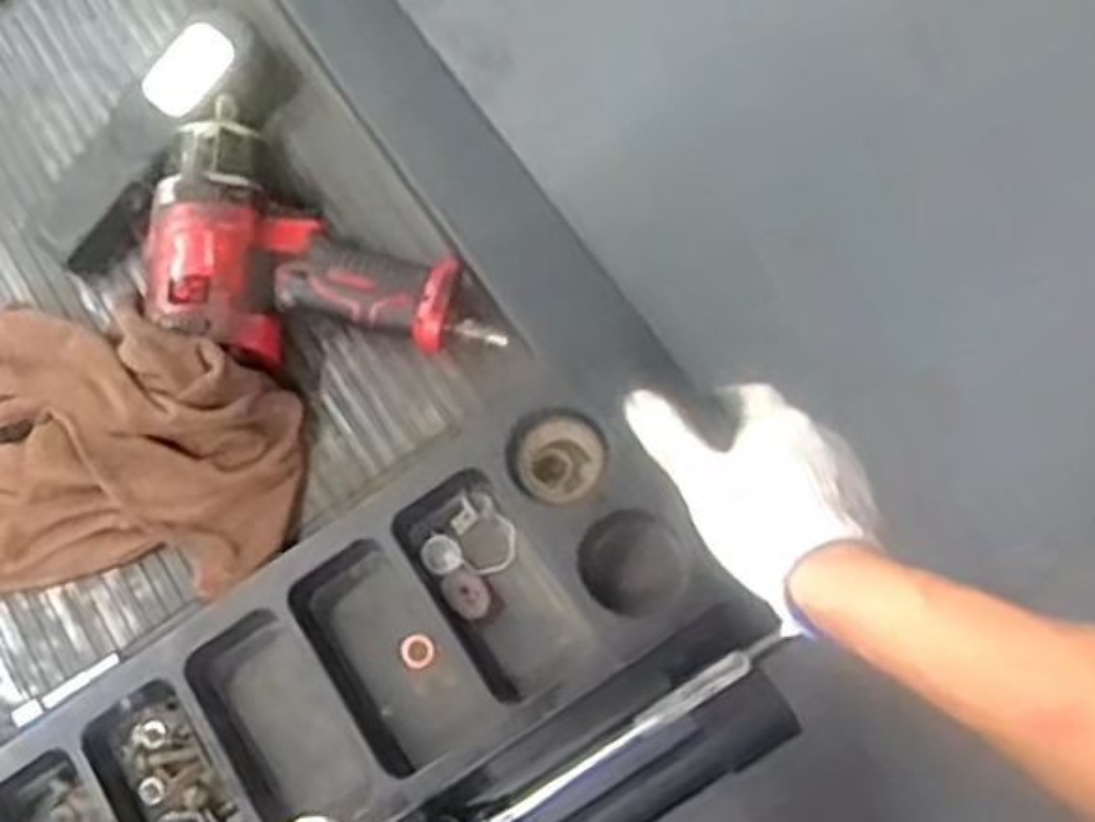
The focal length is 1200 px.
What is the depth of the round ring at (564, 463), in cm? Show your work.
Opposite edges: (510, 458), (607, 458)
Real size ≈ 5.4 cm
Apparent size = 607 - 510 = 97 px
Distance from the camera = focal length * real size / apparent size = 1200 * 5.4 / 97 = 66.8 cm
